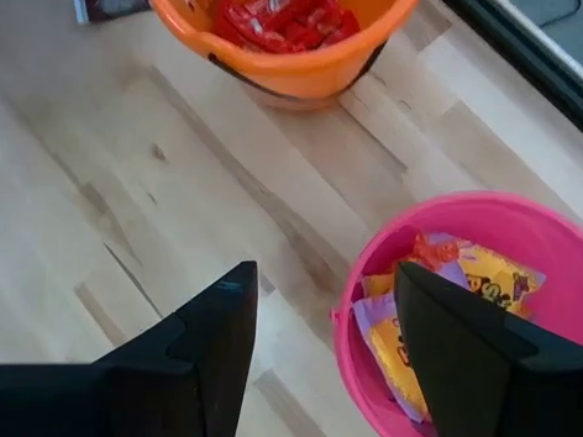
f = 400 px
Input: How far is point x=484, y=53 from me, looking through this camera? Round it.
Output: 34 cm
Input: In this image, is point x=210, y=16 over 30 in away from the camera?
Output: No
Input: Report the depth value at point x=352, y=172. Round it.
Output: 33 cm
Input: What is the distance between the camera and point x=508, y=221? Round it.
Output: 22 cm
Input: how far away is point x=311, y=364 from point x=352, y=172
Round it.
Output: 16 cm
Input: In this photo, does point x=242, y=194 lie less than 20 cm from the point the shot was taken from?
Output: No
